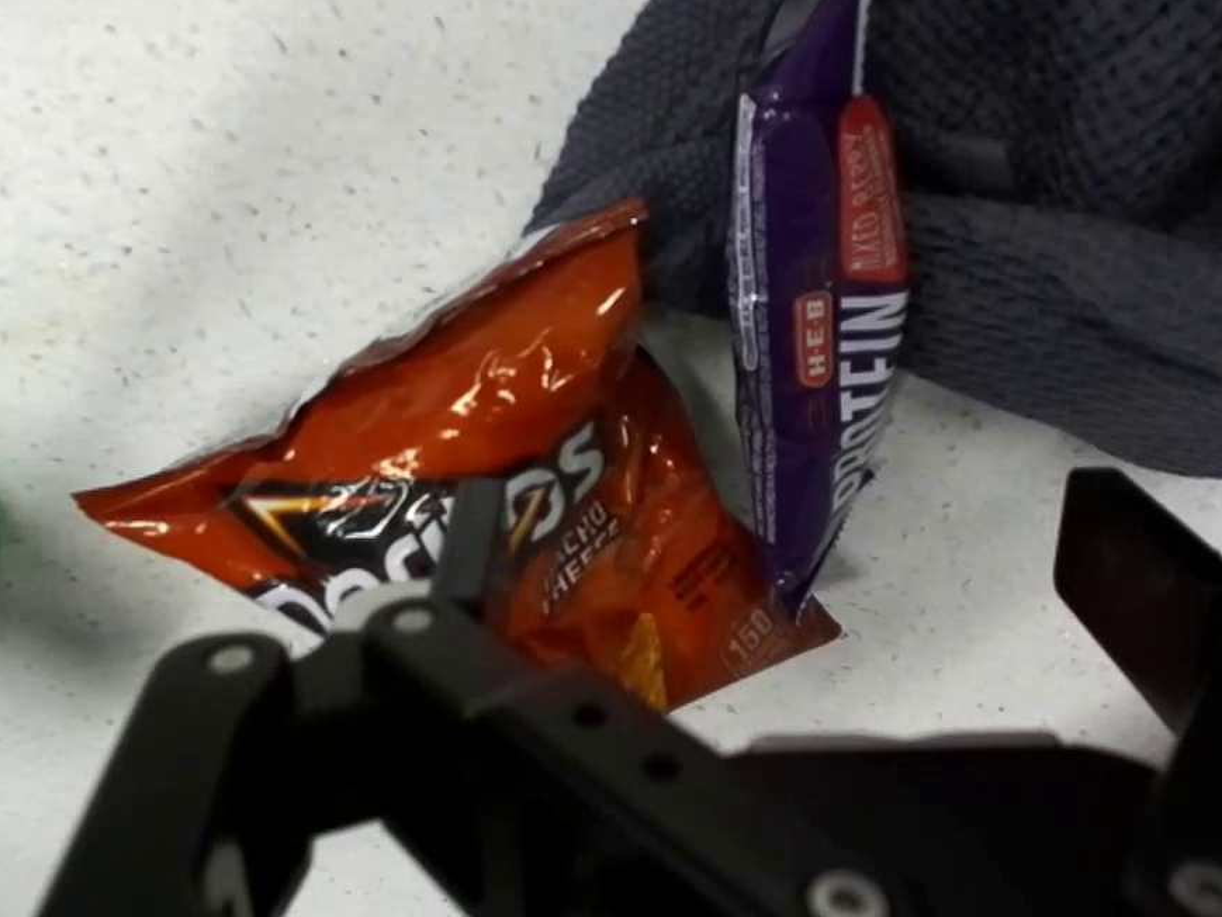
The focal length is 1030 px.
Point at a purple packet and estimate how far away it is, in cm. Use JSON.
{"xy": [816, 239], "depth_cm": 18.6}
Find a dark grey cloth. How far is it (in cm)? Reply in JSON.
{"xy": [1179, 75], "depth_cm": 18.0}
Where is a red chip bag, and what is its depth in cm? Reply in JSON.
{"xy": [516, 391], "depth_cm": 19.6}
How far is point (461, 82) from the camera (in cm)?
21.1
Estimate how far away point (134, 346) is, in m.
0.254
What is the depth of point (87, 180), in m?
0.228
